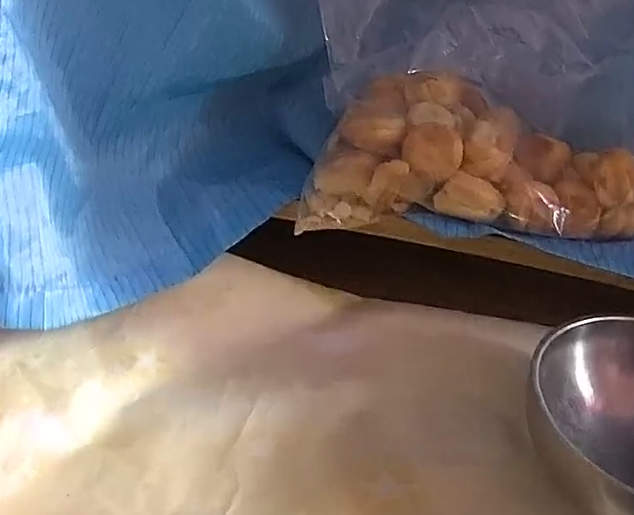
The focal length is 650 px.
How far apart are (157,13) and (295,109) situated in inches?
4.32

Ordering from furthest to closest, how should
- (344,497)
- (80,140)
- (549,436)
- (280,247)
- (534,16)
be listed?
(280,247) > (534,16) > (80,140) > (344,497) > (549,436)

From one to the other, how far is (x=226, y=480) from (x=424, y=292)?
0.162 m

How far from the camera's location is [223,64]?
1.066ft

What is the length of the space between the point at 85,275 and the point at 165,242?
0.180 feet

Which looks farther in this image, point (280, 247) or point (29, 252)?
point (280, 247)

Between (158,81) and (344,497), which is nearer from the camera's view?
(344,497)

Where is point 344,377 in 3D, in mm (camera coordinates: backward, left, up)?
(-304, -13, -57)

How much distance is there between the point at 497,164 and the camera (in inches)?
12.09

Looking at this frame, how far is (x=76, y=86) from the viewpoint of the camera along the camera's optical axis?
0.893 ft

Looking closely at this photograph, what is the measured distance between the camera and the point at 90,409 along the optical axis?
0.272 m

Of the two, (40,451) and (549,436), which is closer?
(549,436)

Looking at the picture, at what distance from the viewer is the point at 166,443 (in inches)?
10.34

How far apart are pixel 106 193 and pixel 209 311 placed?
78mm

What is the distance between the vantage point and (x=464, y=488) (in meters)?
0.244

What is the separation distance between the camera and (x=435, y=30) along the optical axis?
0.332 metres

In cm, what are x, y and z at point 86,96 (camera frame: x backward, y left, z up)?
(-28.0, 10.6, 7.6)

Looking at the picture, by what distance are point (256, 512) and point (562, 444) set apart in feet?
0.383

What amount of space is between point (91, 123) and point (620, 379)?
10.64 inches

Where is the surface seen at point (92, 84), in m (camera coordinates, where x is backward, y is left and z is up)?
(-0.279, 0.103, 0.081)

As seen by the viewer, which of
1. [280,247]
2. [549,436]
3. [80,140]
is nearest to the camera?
[549,436]

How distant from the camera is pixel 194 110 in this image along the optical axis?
350 millimetres

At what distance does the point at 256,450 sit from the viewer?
0.262 metres
